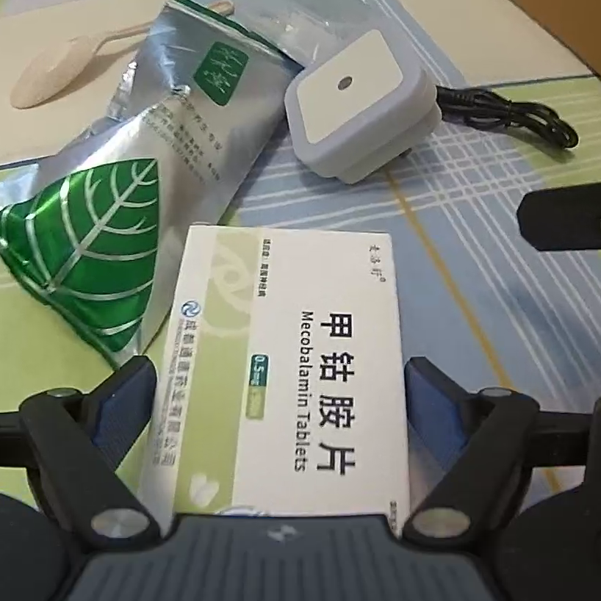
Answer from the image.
To set a block down between the pale spoon near column 58, row 74 and the white plug adapter near column 359, row 111 in the image, which side of the pale spoon near column 58, row 74 should it go on, left or right? -> right
If you extend the line from the pale spoon near column 58, row 74 through the white plug adapter near column 359, row 111 beyond the white plug adapter near column 359, row 111, does it keep heading right or left horizontally? -> right
